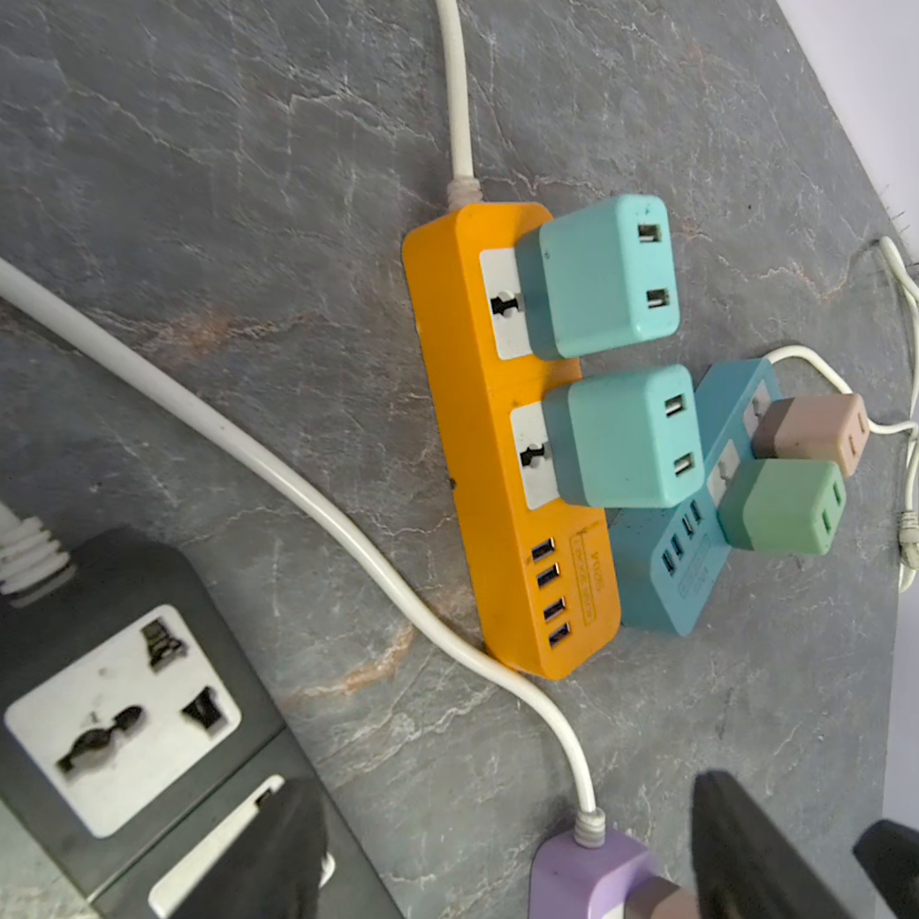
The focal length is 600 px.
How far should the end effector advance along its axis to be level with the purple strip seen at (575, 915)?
The purple strip seen at (575, 915) is 7.5 cm ahead.
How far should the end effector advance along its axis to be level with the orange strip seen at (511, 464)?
The orange strip seen at (511, 464) is 12.2 cm ahead.
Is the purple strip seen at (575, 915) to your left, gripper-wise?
no
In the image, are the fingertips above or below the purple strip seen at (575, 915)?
In the image, the fingertips are above the purple strip seen at (575, 915).
